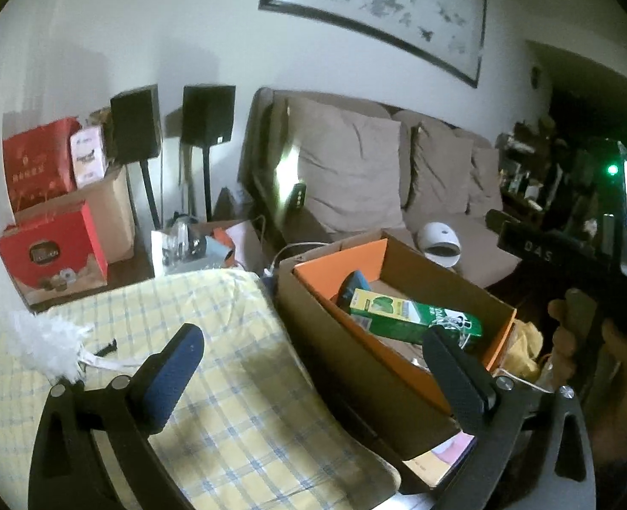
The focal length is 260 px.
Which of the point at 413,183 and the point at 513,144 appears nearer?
the point at 413,183

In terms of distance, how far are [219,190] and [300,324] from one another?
3.026 feet

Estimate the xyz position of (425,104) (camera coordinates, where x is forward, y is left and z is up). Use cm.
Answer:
(135.4, -70.8, 94.2)

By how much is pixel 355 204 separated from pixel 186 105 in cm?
72.4

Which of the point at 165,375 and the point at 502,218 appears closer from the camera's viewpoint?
the point at 165,375

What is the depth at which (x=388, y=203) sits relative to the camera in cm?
107.0

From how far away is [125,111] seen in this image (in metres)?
0.517

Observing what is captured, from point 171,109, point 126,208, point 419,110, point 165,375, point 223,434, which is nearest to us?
point 165,375

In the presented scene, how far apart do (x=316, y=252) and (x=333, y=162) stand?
0.591 metres

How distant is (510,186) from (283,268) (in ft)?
7.616

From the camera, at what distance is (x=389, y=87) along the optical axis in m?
1.187

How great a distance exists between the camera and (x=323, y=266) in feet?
1.414

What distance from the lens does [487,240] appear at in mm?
1181

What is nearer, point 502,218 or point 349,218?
point 502,218

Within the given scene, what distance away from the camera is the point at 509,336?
0.979 feet

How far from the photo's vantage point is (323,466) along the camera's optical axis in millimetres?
211

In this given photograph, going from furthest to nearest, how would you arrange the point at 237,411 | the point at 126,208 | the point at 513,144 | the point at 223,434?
1. the point at 513,144
2. the point at 126,208
3. the point at 237,411
4. the point at 223,434

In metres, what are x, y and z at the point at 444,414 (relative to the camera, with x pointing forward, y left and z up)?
(0.208, -0.134, -0.164)

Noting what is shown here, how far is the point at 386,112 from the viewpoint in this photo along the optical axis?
1105 mm

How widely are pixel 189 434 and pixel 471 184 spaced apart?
176.7 centimetres

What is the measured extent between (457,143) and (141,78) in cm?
160.5

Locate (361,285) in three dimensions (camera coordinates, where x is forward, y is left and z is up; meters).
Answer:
(0.448, -0.083, -0.052)

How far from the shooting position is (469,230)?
124.4 cm
